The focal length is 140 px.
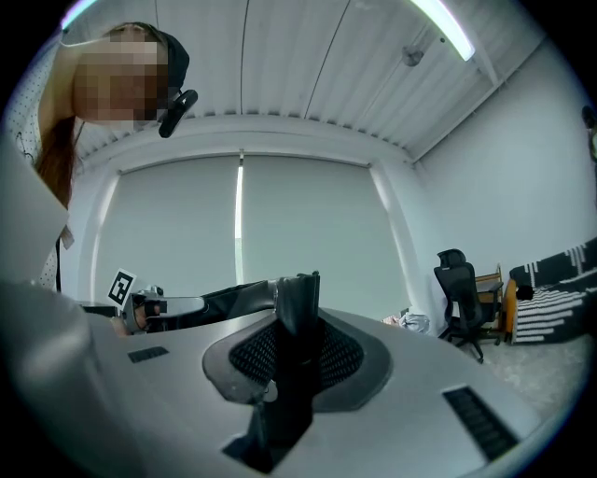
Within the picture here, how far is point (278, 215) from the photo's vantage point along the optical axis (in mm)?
1233

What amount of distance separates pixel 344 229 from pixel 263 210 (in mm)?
796

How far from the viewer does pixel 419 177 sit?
6.010 ft

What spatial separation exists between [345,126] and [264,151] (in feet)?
3.538

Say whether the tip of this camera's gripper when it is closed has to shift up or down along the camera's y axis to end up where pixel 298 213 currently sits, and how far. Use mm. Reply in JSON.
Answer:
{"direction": "up", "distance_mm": 271}

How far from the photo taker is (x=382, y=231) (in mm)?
1483

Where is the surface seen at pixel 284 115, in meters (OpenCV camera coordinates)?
(-0.170, -1.348, 1.267)

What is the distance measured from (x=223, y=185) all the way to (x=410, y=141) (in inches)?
106.90

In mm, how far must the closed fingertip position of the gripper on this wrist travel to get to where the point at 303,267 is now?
1060

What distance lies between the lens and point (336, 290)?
1151mm

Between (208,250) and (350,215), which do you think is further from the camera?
(350,215)

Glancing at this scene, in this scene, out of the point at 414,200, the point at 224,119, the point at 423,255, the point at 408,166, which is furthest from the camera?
the point at 408,166

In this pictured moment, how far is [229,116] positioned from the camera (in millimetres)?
1126

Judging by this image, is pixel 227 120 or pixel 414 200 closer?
pixel 227 120

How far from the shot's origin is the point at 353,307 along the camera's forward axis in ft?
3.738

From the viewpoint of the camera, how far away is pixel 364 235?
1.396 meters

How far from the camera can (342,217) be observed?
4.586 ft

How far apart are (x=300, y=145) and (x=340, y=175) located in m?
0.581

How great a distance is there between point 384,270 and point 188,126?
8.416 ft

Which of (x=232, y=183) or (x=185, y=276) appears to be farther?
(x=232, y=183)

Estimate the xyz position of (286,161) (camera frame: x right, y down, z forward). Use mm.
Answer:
(-150, -833, 1450)

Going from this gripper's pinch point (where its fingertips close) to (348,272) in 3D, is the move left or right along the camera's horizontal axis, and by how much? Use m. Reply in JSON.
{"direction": "right", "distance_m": 0.447}

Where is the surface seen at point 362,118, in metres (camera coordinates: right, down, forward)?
(0.763, -1.463, 1.340)

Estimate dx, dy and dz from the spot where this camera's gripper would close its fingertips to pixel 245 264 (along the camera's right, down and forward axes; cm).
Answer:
(-41.8, 16.4, 93.8)

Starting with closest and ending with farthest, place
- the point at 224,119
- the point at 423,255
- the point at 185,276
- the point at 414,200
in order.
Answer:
the point at 185,276
the point at 224,119
the point at 423,255
the point at 414,200

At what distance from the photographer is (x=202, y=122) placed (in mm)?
1044

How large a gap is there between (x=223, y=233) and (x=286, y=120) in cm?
136.3
